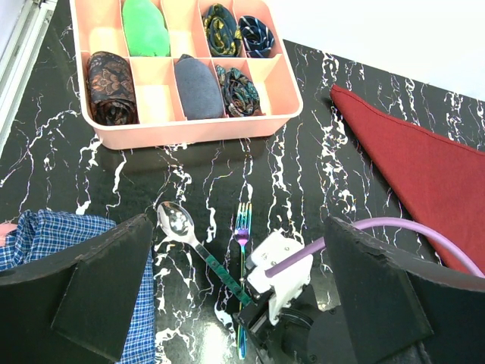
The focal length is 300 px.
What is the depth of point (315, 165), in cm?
52.9
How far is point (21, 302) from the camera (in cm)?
5.9
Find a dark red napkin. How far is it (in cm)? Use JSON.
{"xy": [435, 174], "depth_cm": 60.7}
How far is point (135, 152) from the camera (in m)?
0.44
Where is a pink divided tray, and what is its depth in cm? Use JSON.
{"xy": [164, 125], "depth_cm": 37.8}
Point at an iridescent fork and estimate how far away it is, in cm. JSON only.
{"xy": [243, 220], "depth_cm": 45.4}
